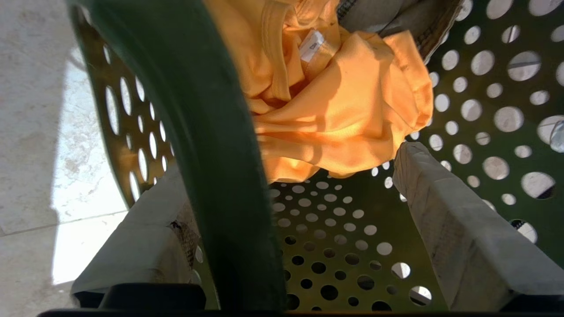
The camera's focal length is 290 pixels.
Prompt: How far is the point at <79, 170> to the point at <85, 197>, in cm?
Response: I get 4.4cm.

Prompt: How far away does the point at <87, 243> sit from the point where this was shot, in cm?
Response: Looks like 45.0cm.

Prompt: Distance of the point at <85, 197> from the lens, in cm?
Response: The depth is 42.7cm.

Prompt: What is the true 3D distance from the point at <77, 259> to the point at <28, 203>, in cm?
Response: Approximately 11.3cm.

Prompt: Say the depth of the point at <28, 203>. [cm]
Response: 40.8cm, roughly.

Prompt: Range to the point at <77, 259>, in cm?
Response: Roughly 45.4cm.

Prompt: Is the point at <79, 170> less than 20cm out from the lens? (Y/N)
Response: N

